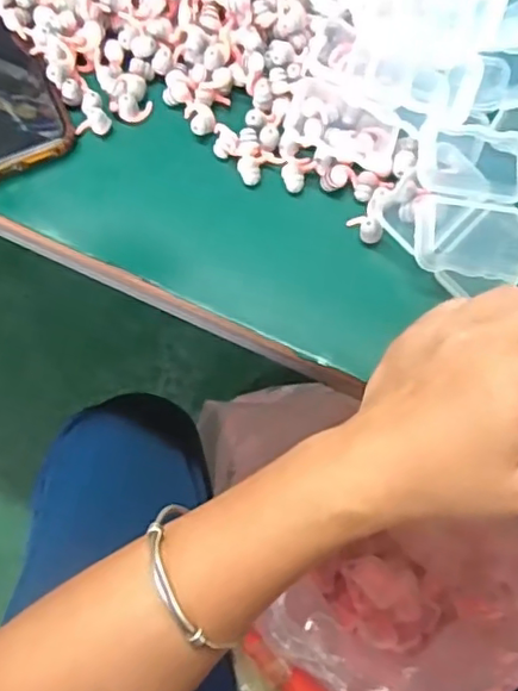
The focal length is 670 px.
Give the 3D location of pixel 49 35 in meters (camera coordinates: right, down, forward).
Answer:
(-0.111, -0.164, 0.364)

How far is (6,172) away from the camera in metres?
0.353

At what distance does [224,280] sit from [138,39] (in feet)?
0.478

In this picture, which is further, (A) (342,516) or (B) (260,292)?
(B) (260,292)

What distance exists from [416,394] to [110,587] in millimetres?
149

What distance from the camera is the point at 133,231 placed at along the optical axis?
0.350m

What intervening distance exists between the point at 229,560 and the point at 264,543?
0.016 metres

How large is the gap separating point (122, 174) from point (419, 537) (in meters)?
0.590

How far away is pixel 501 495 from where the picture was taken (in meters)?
0.263

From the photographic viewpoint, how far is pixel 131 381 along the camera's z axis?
1.095 metres

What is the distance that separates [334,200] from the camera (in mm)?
356

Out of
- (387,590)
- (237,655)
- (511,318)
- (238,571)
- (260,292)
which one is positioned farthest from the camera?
(387,590)

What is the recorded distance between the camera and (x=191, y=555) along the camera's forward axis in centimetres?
26.6

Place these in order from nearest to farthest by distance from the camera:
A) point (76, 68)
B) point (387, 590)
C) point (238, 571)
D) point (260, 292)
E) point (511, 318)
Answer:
point (238, 571) < point (511, 318) < point (260, 292) < point (76, 68) < point (387, 590)

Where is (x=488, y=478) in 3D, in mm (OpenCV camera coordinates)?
(90, 52, 262)

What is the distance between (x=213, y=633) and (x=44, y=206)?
22.8 centimetres

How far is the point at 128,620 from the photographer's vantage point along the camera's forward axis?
0.829 ft

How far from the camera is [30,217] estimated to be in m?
0.348

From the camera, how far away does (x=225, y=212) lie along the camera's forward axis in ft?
1.171

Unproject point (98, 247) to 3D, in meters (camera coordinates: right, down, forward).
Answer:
(-0.082, -0.050, 0.344)

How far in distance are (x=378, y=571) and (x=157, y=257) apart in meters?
0.550

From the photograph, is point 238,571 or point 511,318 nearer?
point 238,571

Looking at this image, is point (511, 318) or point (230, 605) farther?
point (511, 318)
